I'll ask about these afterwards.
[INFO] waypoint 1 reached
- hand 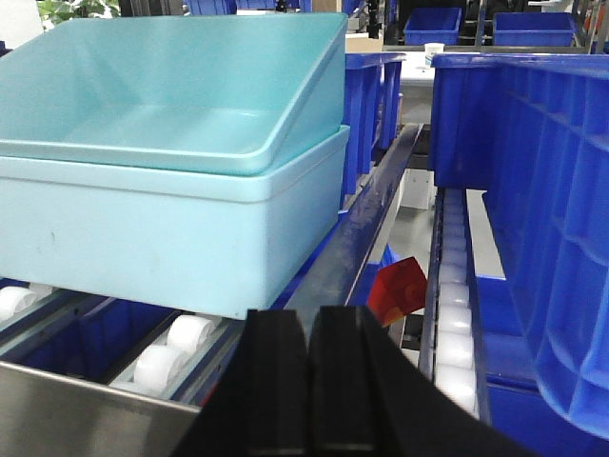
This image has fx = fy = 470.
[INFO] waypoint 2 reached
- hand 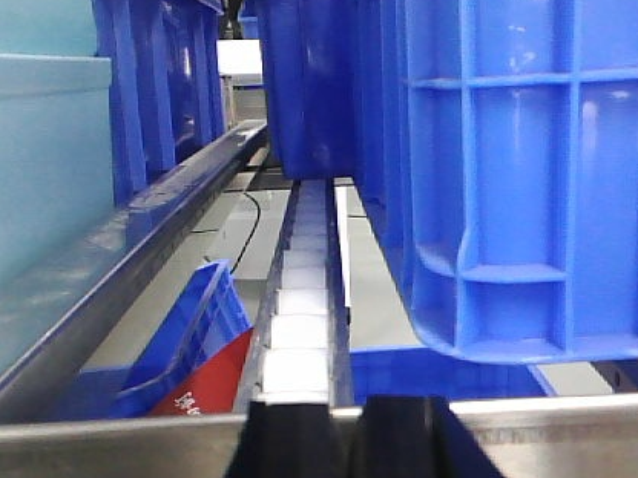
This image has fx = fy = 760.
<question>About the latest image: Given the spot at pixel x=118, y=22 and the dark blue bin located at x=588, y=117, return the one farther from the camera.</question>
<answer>The spot at pixel x=118, y=22.</answer>
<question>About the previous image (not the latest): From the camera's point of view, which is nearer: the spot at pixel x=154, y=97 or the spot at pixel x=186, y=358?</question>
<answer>The spot at pixel x=186, y=358.</answer>
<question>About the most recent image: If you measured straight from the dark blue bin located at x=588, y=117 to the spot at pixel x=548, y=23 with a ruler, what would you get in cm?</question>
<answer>2.9 centimeters.</answer>
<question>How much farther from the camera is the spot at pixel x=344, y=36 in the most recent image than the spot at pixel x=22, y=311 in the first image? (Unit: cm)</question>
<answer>27.6 centimeters.</answer>
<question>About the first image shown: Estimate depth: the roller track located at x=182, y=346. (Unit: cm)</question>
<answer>31.2 centimeters.</answer>
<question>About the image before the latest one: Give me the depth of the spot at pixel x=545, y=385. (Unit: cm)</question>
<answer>25.0 centimeters.</answer>
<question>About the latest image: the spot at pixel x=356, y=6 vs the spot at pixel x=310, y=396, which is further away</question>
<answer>The spot at pixel x=356, y=6.</answer>
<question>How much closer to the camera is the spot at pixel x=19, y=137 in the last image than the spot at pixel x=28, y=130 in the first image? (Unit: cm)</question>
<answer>11.5 centimeters.</answer>
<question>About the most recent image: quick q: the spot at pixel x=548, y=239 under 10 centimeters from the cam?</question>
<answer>No.</answer>
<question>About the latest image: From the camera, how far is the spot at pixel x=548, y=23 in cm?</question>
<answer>21.1 centimeters.</answer>
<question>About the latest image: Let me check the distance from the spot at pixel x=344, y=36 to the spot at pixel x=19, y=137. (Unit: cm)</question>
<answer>35.5 centimeters.</answer>
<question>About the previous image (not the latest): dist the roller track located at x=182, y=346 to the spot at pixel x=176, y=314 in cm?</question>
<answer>5.4 centimeters.</answer>
